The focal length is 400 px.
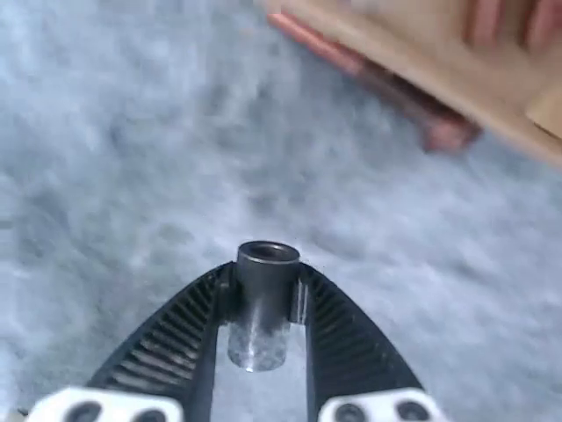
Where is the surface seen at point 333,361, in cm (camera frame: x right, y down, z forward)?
(1.2, 3.4, 8.8)

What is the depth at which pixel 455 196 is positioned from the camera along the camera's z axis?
15.7 centimetres

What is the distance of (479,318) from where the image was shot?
19.4cm

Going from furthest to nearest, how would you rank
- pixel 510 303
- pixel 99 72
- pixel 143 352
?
1. pixel 510 303
2. pixel 99 72
3. pixel 143 352

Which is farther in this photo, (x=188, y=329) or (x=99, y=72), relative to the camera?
(x=99, y=72)

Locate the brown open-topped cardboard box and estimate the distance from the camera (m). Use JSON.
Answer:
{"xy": [414, 54], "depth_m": 0.126}

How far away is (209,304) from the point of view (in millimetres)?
104

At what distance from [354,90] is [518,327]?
15.0cm

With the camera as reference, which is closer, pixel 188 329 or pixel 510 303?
pixel 188 329

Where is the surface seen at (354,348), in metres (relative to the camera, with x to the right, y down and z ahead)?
(0.018, 0.032, 0.091)

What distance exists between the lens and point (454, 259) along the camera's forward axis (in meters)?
0.174

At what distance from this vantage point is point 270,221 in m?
0.163

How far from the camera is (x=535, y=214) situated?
0.162m

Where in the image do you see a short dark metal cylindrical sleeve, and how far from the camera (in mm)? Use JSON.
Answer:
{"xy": [260, 307], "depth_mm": 113}

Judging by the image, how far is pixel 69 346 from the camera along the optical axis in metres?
0.203

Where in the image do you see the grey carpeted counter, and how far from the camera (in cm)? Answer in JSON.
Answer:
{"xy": [114, 132], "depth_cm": 14.3}

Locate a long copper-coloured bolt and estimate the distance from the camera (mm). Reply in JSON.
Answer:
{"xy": [351, 66], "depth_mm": 124}

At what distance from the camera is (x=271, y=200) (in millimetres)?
158

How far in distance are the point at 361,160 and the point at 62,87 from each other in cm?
10.7

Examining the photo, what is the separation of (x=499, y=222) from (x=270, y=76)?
4.35 inches

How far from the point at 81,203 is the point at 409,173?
12.9 cm
